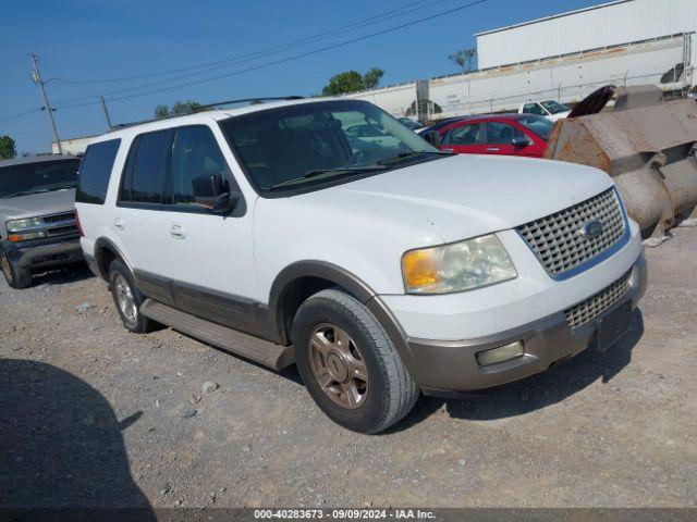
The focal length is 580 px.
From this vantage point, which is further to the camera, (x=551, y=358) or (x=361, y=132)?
(x=361, y=132)

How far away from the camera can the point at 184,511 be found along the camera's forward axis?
9.73ft

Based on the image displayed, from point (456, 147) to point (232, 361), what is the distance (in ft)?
24.9

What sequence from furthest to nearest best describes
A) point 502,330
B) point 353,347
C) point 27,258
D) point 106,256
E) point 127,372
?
point 27,258 > point 106,256 > point 127,372 > point 353,347 > point 502,330

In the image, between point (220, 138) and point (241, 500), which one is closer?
point (241, 500)

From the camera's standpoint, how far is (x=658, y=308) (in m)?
4.61

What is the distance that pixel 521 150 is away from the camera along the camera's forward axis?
395 inches

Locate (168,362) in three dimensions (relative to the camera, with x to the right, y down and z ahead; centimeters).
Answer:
(-155, 87, 497)

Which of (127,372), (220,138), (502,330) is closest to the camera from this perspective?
(502,330)

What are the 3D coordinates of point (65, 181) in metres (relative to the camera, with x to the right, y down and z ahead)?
(-4.59, -1.30, 9.40)

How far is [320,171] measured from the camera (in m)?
3.79

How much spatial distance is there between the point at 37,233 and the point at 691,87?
1330 inches

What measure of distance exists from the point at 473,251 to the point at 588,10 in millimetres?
66782

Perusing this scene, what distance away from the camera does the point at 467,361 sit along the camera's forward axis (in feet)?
8.93

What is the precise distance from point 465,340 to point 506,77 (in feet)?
137

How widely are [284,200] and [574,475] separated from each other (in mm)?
2115

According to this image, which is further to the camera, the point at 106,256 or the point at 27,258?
the point at 27,258

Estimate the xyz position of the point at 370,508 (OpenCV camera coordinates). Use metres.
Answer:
(0.11, 1.20, 2.80)

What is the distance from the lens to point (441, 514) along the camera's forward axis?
106 inches

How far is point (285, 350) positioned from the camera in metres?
3.65

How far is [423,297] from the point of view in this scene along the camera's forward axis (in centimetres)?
275

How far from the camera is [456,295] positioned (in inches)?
106

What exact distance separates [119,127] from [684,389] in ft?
17.0
